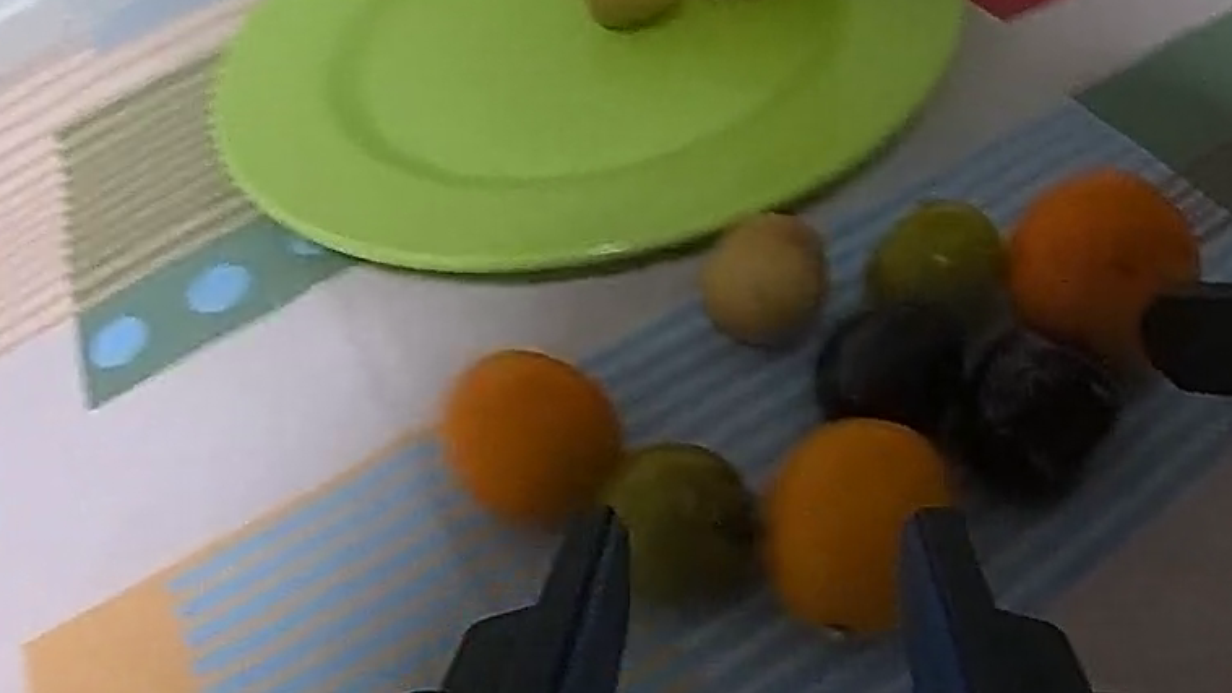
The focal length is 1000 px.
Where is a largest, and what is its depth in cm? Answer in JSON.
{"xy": [1099, 258], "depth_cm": 17.8}
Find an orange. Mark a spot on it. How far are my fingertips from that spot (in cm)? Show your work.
Where the fingertips would meet: pixel (760, 541), depth: about 13.1 cm
Orange: pixel (852, 518), depth: about 15.0 cm
Forward = object depth - fingertip depth = 15.0 - 13.1 = 1.9 cm
Right of the fingertips: about 1.4 cm
Down from the fingertips: about 0.2 cm
Distance = sqrt(forward^2 + right^2 + down^2) = sqrt(1.9^2 + 1.4^2 + 0.2^2) = 2.4 cm
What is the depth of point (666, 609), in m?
0.168
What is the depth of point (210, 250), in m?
0.236
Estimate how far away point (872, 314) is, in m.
0.182
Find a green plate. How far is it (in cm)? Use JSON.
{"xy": [448, 140], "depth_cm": 25.3}
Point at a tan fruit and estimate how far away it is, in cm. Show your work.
Pixel: (765, 276)
Edge pixels: (763, 215), (763, 349)
Size in pixels = 349 - 215 = 134 px
Real size: about 2.7 cm
Distance = focal length * real size / size in pixels = 1000 * 2.7 / 134 = 20.1 cm
